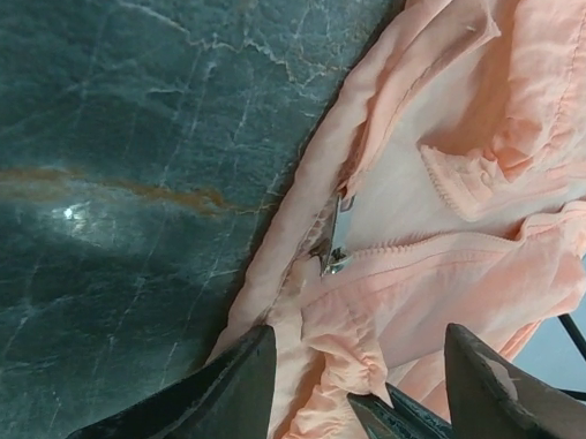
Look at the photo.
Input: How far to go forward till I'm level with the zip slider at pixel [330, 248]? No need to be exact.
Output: Approx. 0.02 metres.
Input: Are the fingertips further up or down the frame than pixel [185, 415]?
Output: The fingertips are further up in the frame.
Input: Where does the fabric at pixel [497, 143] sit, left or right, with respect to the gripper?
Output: right
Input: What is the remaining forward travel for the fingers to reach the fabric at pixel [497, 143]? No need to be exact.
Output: Still 0.05 metres.
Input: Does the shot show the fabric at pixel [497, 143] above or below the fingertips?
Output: The fabric at pixel [497, 143] appears above the fingertips in the shot.
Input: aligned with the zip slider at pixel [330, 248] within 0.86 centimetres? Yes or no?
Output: no
